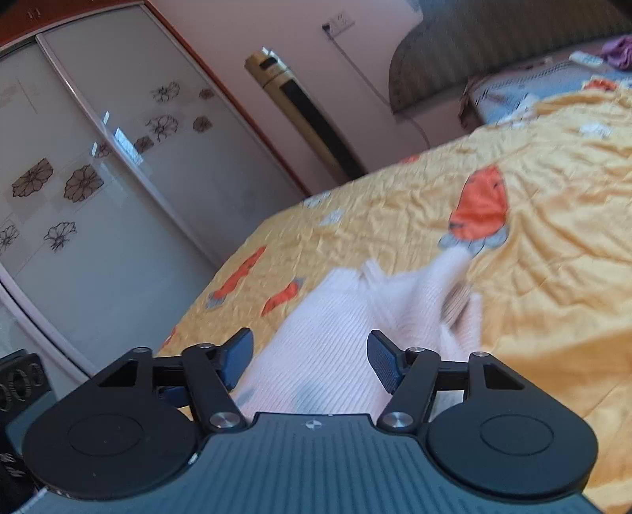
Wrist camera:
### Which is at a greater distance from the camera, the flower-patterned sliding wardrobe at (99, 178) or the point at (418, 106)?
The point at (418, 106)

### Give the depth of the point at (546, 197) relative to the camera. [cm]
26.4 centimeters

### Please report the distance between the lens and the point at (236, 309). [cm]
58.8 centimeters

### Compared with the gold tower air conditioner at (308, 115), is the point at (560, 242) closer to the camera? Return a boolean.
True

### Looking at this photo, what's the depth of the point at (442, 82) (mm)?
1022 millimeters

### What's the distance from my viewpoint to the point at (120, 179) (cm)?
98.9 centimeters

